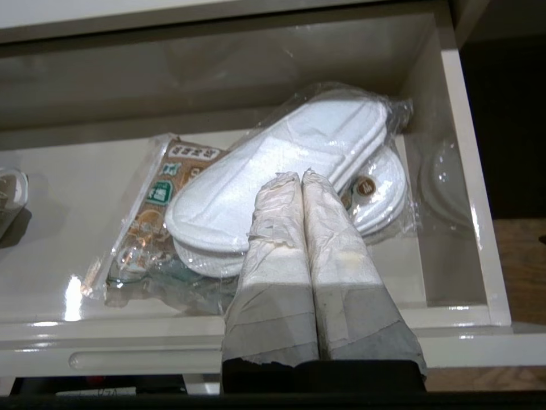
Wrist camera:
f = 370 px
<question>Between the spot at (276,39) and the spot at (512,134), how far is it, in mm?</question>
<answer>About 733 mm.</answer>
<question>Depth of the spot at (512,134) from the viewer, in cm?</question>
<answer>About 84.7 cm.</answer>
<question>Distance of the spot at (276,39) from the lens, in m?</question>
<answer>It's roughly 0.360 m from the lens.</answer>
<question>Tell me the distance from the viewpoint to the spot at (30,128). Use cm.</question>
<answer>Around 51.7 cm.</answer>
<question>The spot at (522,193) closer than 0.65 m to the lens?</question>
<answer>no</answer>
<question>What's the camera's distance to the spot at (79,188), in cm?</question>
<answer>Its depth is about 48.9 cm.</answer>
